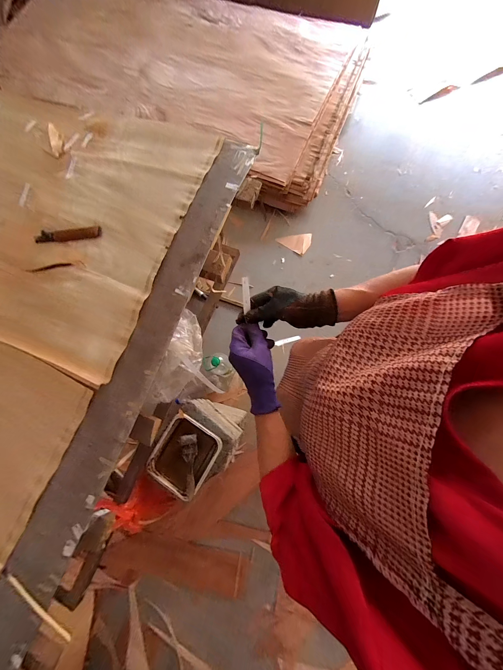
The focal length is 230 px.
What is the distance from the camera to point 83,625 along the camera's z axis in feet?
3.435

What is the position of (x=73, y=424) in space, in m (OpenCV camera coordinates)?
(-0.353, 0.180, 0.468)

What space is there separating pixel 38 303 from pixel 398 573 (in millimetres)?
701

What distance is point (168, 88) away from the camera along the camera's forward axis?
1.545 metres

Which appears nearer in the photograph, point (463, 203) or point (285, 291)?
point (285, 291)

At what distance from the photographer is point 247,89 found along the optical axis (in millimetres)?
1490

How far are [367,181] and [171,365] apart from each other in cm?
179.1

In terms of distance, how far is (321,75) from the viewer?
1.508m

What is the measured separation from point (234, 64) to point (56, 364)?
2.144 meters

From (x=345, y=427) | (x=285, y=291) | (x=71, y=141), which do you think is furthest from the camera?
(x=71, y=141)

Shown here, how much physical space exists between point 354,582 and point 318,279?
1.420 metres

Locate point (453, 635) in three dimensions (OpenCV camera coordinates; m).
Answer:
(0.103, 0.154, 0.119)

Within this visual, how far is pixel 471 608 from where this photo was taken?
11.9 cm

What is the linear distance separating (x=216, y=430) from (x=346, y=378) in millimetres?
557

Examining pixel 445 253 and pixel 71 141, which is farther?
pixel 71 141

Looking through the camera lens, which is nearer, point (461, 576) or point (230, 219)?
point (461, 576)

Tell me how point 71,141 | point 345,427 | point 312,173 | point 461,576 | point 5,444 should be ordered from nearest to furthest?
point 461,576 < point 345,427 < point 5,444 < point 71,141 < point 312,173

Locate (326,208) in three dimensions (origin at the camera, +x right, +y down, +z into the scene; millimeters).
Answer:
(491, -819, 1528)

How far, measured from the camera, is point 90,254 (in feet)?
1.722

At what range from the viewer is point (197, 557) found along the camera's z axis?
1.147 m

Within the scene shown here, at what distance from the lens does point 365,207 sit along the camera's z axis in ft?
4.983

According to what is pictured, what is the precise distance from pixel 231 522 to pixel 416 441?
4.446ft

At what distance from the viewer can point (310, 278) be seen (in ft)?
4.740
